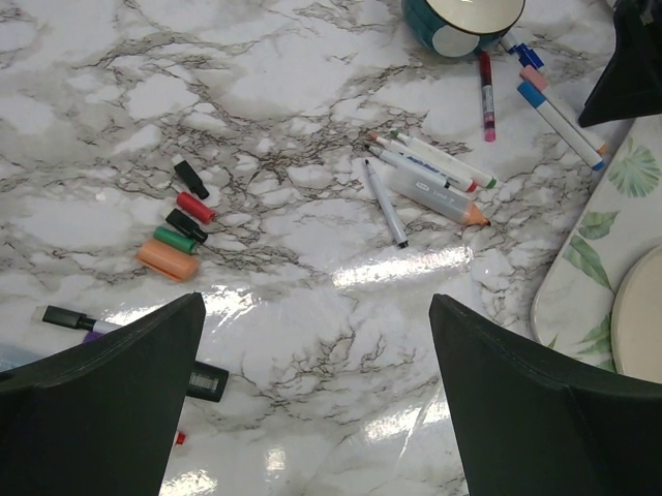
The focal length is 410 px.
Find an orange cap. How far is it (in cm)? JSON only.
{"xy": [157, 255], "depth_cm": 30.1}
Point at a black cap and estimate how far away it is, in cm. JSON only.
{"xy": [184, 171], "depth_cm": 32.6}
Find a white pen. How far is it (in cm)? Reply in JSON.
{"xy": [396, 226], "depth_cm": 36.0}
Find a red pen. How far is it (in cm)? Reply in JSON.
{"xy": [486, 67], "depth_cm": 41.7}
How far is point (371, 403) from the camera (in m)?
0.331
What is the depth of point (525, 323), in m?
0.374
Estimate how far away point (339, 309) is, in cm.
34.1
